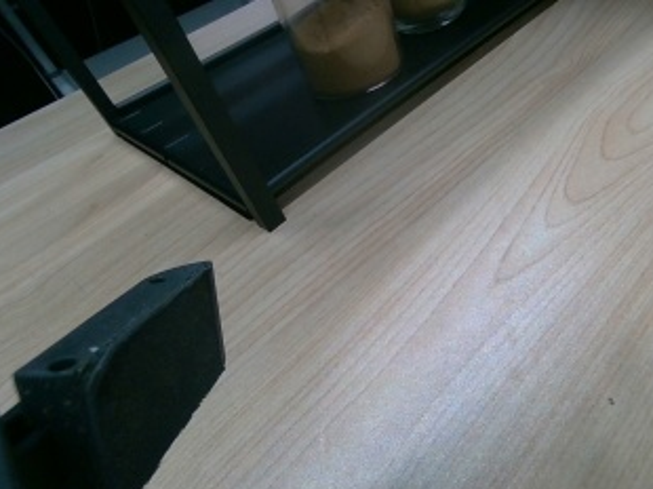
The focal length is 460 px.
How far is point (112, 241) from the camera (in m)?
0.212
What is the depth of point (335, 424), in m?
0.123
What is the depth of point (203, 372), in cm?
8.4
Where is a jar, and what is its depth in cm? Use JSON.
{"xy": [340, 30], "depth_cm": 22.0}
